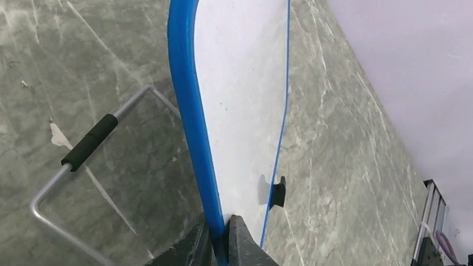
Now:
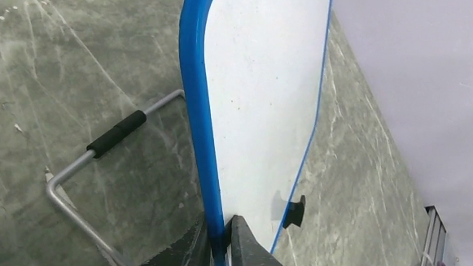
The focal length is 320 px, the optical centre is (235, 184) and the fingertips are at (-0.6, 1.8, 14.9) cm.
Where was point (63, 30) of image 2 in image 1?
[60, 2]
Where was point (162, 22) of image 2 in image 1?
out of view
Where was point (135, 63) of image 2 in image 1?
[127, 33]
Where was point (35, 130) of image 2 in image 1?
[39, 86]
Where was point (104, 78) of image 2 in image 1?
[99, 45]
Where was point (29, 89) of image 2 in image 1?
[33, 51]
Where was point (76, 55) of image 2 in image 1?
[73, 24]
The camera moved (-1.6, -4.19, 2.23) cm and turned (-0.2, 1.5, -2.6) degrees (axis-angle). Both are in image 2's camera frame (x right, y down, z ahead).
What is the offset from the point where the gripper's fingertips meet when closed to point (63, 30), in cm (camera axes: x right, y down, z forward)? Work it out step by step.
Match in image 1: (60, 2)
Lens distortion: small
With the camera's turn undone = (60, 2) rotated by (0.2, -1.5, 2.6) degrees = (57, -10)
Disparity in y = -10 - 30 = -40 px
Pixels from centre = -10 - 184 = -194 px
Depth = (focal length * move down - pixels from centre * move ahead) / disparity = (320 * (-4.19) - (-194) * 2.23) / (-40) = (-1340.8 - (-432.62)) / (-40) = -908.18 / (-40) = 22.7 cm
Right of the camera: about -12.4 cm
Down from the camera: about -11.1 cm
From the fingertips = (right, down, depth) - fingertips = (-12.4, -11.1, 22.7) - (-0.6, 1.8, 14.9) = (-11.8, -12.9, 7.8) cm
Would closing now pinch that exact spot? no
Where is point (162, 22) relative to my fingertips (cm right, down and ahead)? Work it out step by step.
Match in image 1: out of view, so can't triangulate
Depth by eye: about 28.8 cm
Right of the camera: about -6.7 cm
Down from the camera: about -14.8 cm
From the fingertips = (right, down, depth) - fingertips = (-6.7, -14.8, 28.8) - (-0.6, 1.8, 14.9) = (-6.1, -16.6, 13.9) cm
Would closing now pinch that exact spot? no
